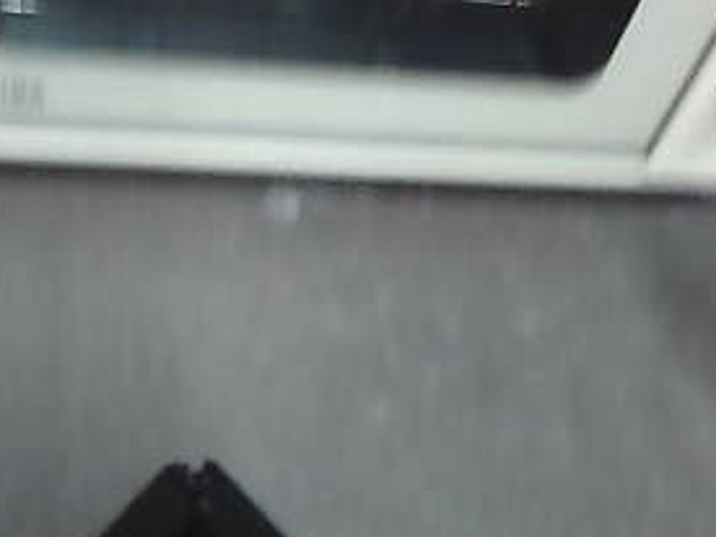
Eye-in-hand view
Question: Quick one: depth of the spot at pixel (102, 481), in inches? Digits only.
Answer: 14.3

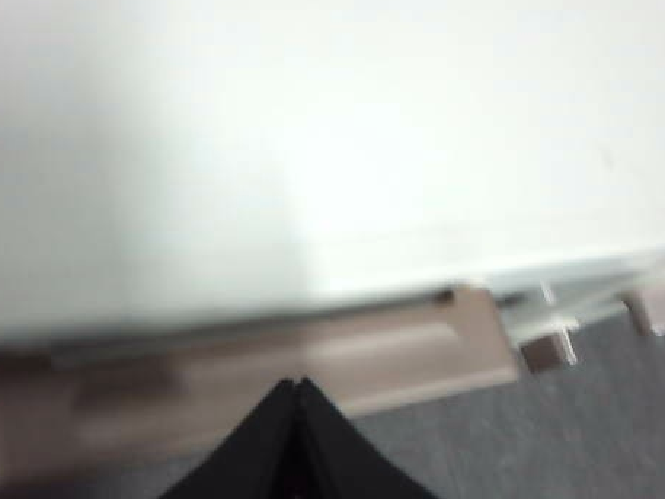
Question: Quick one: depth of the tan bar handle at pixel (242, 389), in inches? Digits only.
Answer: 6.1

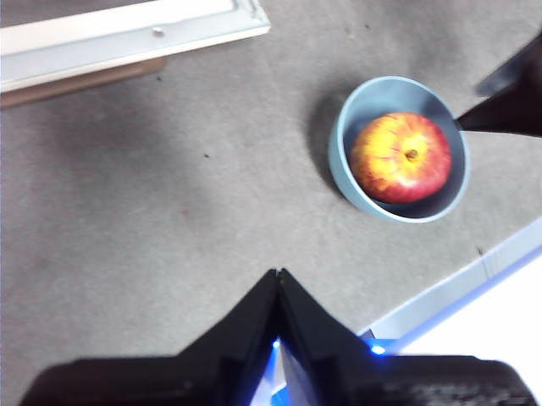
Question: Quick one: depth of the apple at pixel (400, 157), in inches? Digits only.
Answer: 11.4

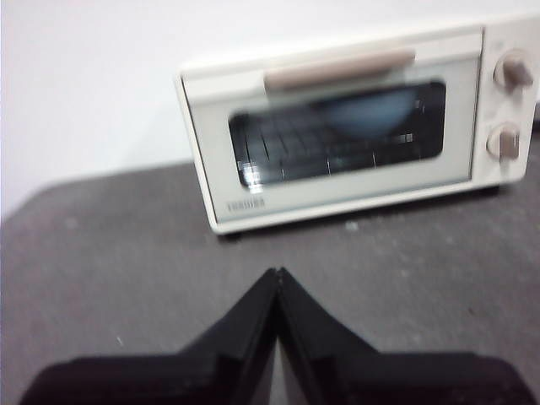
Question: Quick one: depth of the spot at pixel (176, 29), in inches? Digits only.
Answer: 25.3

